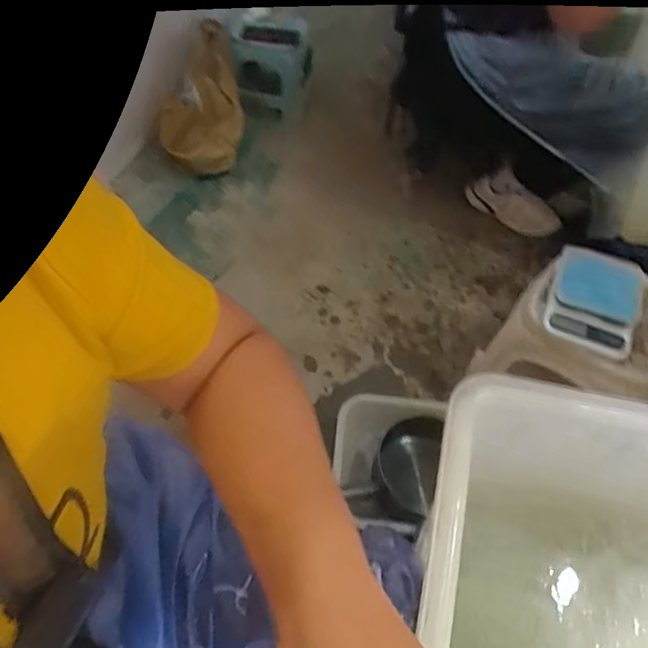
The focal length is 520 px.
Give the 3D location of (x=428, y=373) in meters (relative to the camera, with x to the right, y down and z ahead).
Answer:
(0.186, 0.088, 0.924)

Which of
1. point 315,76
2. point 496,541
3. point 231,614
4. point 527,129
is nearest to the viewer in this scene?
point 231,614

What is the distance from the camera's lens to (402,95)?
1.136 metres

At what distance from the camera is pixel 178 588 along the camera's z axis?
0.434 meters

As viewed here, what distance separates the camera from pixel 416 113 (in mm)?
1069

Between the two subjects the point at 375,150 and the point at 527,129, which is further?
the point at 375,150

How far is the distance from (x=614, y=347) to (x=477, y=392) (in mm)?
296

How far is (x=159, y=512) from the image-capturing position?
1.514 feet

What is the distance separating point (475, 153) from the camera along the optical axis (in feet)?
2.894

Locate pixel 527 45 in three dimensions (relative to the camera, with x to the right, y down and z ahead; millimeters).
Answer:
(198, -272, 510)

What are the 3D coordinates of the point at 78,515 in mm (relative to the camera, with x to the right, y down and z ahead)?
(-125, 97, 266)

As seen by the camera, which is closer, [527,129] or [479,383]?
[479,383]

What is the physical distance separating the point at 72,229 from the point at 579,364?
0.660 m

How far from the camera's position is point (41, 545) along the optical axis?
229 millimetres

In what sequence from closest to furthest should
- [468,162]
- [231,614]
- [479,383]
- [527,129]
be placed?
[231,614] < [479,383] < [527,129] < [468,162]

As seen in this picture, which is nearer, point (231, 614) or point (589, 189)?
point (231, 614)

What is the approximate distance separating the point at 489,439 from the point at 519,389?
4.49 inches

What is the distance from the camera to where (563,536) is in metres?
0.628

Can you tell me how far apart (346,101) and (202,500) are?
1.179 meters

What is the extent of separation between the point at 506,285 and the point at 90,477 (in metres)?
0.809

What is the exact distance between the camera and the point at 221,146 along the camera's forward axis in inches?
48.64

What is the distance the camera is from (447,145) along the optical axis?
97.3 cm

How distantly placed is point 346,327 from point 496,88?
475 mm
